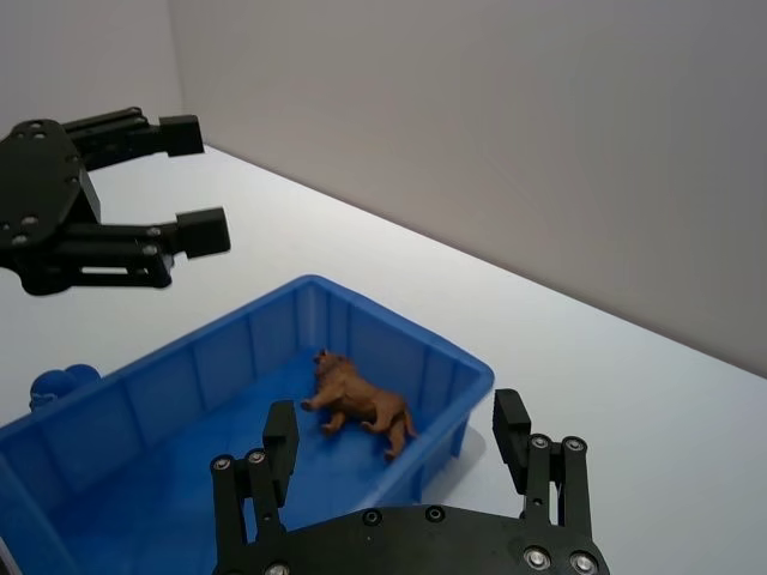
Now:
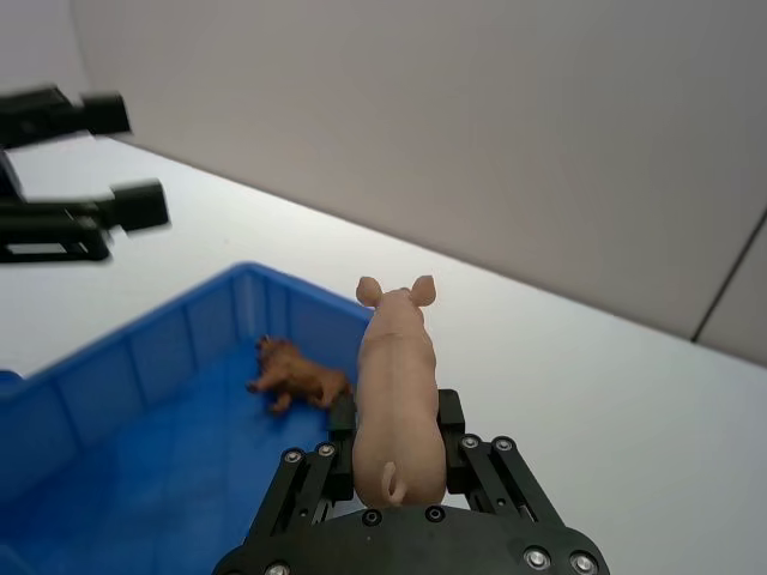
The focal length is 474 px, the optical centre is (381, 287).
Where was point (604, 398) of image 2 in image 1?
[683, 450]
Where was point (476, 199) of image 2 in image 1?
[552, 219]
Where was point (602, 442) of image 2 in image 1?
[678, 501]
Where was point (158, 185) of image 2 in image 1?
[222, 212]
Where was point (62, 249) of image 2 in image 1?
[129, 274]
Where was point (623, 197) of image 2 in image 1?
[722, 226]
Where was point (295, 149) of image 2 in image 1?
[368, 158]
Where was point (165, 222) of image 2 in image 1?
[226, 249]
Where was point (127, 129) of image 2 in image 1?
[202, 151]
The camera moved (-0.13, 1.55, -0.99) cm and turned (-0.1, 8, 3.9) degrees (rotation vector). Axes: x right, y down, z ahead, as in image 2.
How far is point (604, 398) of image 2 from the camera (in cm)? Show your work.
In image 1: (683, 450)
Lens distortion: small
Without the rotation = (683, 450) rotated by (0.1, -8, -3.9) degrees = (606, 420)
Shift in y = 420 - 398 = 22 px
Pixels from centre = 420 - 287 = 133 px
Depth = (focal length * move down - pixels from centre * move ahead) / shift = (474 * 1.55 - 133 * (-0.99)) / 22 = (734.7 - (-131.67)) / 22 = 866.37 / 22 = 39.4 cm
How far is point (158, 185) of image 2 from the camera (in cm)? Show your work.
In image 1: (222, 212)
Lens distortion: small
Without the rotation = (222, 212) rotated by (0.1, -8, -3.9) degrees = (139, 221)
Shift in y = 221 - 185 = 36 px
Pixels from centre = 221 - 287 = -66 px
Depth = (focal length * move down - pixels from centre * move ahead) / shift = (474 * 1.55 - (-66) * (-0.99)) / 36 = (734.7 - 65.34) / 36 = 669.36 / 36 = 18.6 cm
